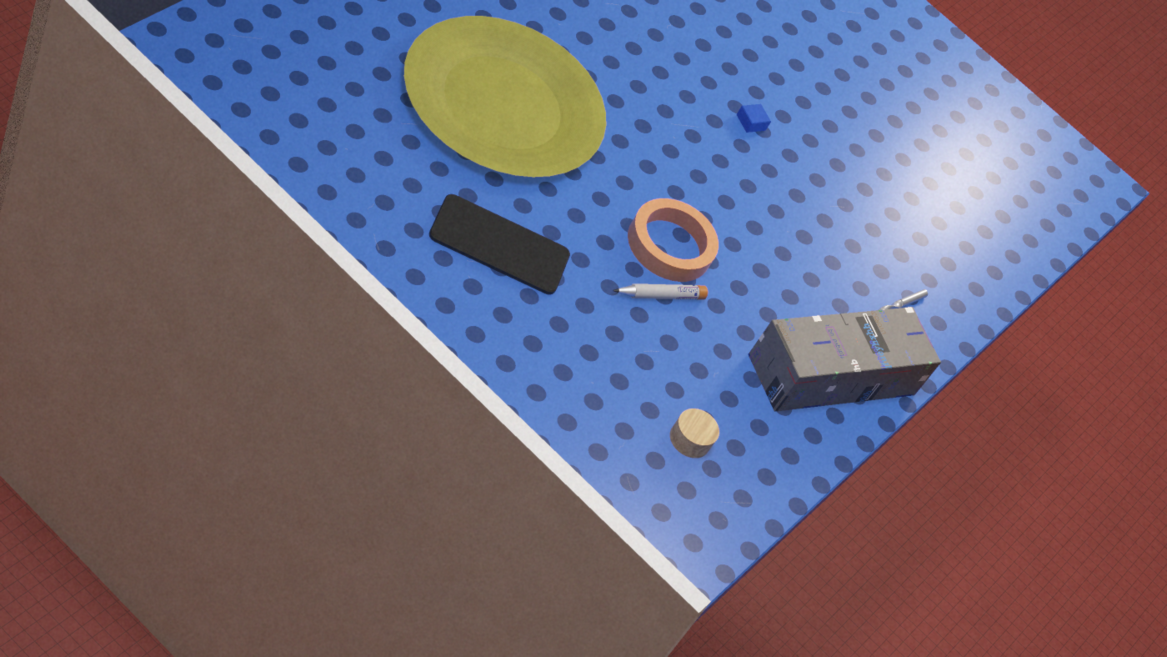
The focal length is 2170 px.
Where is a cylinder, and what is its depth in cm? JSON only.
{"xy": [694, 433], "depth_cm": 232.6}
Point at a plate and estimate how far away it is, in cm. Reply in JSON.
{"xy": [505, 96], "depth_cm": 256.4}
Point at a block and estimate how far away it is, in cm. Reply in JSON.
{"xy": [753, 117], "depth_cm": 267.5}
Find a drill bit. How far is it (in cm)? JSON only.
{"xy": [907, 300], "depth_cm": 259.0}
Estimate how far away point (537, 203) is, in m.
2.484
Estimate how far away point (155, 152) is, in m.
2.264
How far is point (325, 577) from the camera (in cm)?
243.9
